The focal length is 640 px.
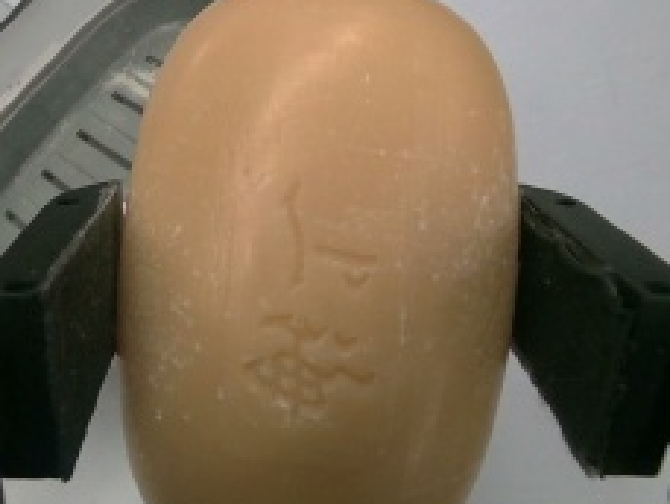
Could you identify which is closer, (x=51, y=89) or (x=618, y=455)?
(x=618, y=455)

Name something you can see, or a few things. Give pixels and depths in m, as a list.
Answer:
- open grey dish (33, 142): 0.186 m
- soap (320, 273): 0.083 m

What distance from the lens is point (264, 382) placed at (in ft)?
0.27

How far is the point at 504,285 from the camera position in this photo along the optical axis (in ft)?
0.31

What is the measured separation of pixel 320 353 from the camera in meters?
0.08

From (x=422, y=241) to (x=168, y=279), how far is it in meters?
0.04

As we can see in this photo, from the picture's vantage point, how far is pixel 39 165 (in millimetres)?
185

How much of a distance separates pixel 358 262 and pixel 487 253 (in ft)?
0.07

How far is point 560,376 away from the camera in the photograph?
3.60 inches

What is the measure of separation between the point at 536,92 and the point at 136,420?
0.19 m

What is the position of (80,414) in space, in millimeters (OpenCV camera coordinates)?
(-34, 22, 82)

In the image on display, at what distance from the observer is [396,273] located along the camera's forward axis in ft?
0.28

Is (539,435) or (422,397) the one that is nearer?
(422,397)

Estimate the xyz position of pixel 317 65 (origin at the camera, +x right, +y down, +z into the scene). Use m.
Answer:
(-0.003, -0.025, 0.086)

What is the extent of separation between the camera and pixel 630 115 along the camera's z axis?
231 mm

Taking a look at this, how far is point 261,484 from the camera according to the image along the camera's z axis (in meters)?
0.08

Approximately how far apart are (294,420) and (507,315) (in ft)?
0.12
